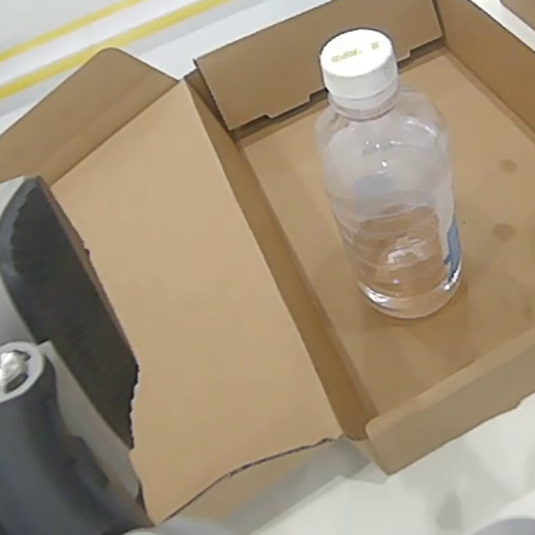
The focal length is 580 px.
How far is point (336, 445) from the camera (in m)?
0.316
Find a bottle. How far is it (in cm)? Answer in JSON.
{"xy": [381, 136], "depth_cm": 25.1}
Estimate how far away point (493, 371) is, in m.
0.263
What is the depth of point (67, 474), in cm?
7.3
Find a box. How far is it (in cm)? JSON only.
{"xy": [193, 194], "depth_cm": 37.4}
